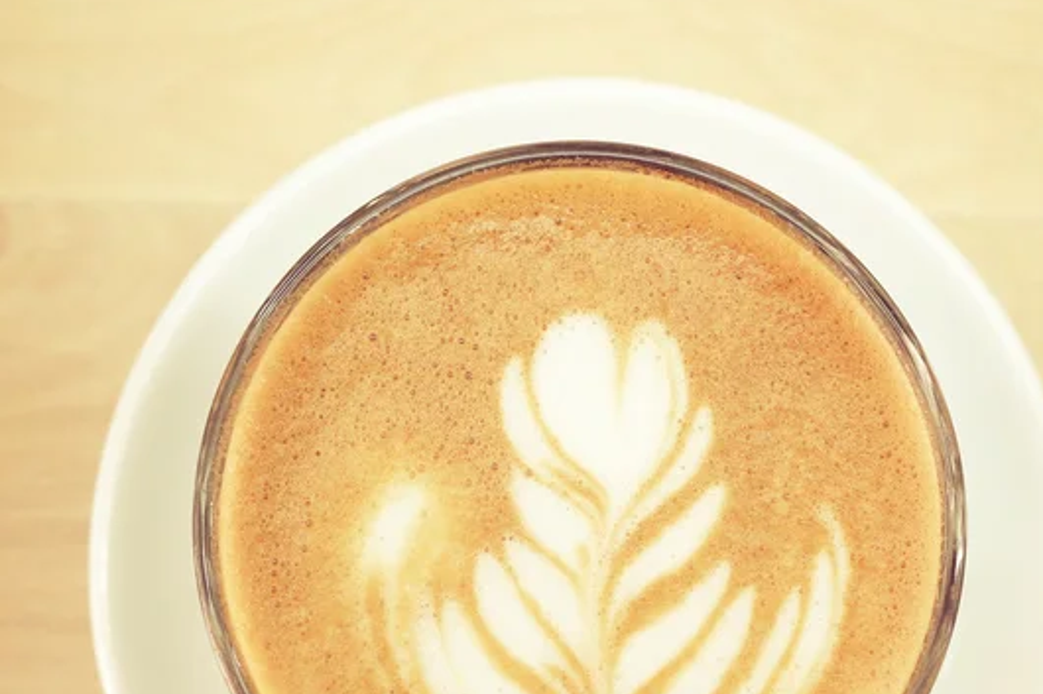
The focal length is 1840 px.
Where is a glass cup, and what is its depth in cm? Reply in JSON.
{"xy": [855, 284], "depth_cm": 22.9}
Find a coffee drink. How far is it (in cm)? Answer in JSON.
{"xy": [581, 523], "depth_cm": 22.9}
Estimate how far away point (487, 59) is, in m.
0.26
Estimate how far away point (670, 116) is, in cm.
24.4
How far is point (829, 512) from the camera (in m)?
0.23
